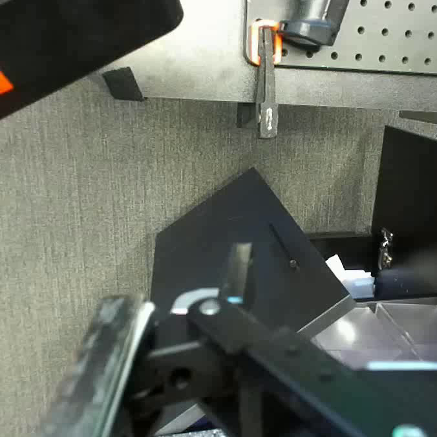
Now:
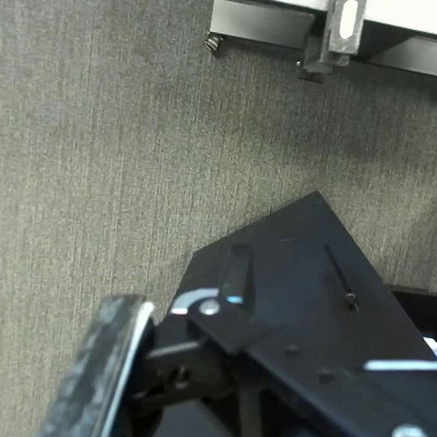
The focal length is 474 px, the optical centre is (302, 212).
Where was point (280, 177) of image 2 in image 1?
[218, 158]
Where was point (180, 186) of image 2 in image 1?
[131, 179]
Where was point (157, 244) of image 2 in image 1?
[119, 232]
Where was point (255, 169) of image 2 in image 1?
[196, 154]
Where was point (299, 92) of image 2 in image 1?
hidden
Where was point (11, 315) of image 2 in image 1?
out of view
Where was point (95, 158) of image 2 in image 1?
[48, 166]
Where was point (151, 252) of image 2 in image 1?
[115, 240]
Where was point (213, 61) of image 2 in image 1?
hidden
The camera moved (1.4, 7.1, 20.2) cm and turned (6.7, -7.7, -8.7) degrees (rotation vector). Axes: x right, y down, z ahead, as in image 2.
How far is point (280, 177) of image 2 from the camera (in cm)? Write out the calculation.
In image 1: (218, 158)
Lens distortion: small
With the camera's turn undone = (218, 158) rotated by (-6.7, 7.7, 8.7) degrees = (288, 207)
Shift in y = 207 - 177 = 30 px
Pixels from centre = 207 - 212 = -5 px
Depth = (focal length · move down - pixels from centre · move ahead) / shift = (474 · 7.1 - (-5) · 20.2) / 30 = (3365.4 - (-101)) / 30 = 3466.4 / 30 = 115.5 cm
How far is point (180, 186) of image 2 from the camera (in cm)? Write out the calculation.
In image 1: (131, 179)
Lens distortion: small
With the camera's turn undone = (131, 179) rotated by (-6.7, 7.7, 8.7) degrees = (203, 215)
Shift in y = 215 - 186 = 29 px
Pixels from centre = 215 - 212 = 3 px
Depth = (focal length · move down - pixels from centre · move ahead) / shift = (474 · 7.1 - 3 · 20.2) / 29 = (3365.4 - 60.6) / 29 = 3304.8 / 29 = 114.0 cm
